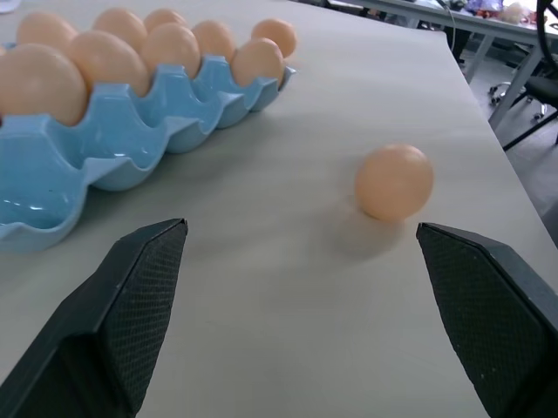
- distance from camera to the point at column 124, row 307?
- 63 millimeters
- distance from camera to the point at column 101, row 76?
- 173 millimeters
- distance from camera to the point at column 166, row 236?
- 87 millimeters
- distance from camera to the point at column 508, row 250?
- 75 millimeters
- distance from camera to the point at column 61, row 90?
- 157 millimeters
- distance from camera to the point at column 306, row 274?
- 143 millimeters
